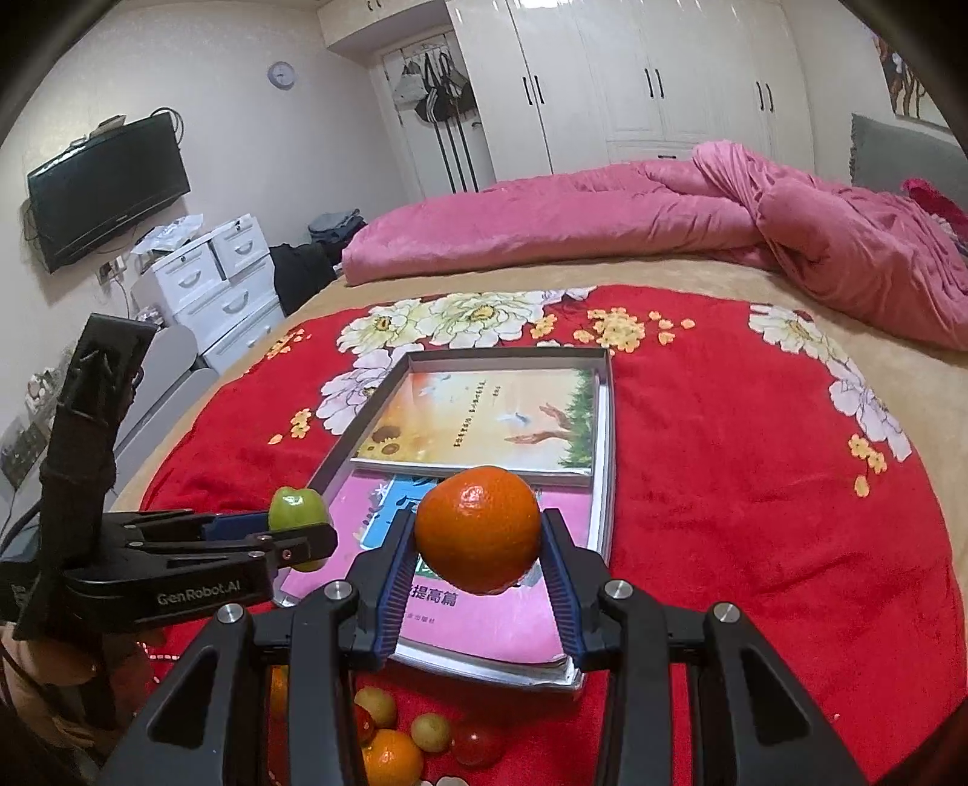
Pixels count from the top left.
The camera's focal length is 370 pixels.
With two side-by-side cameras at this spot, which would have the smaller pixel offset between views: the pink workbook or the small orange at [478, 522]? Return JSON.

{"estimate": "the pink workbook"}

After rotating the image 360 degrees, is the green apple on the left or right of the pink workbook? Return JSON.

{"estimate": "left"}

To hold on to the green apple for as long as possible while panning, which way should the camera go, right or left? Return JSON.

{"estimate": "left"}

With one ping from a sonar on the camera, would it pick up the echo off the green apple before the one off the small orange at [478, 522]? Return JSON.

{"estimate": "no"}

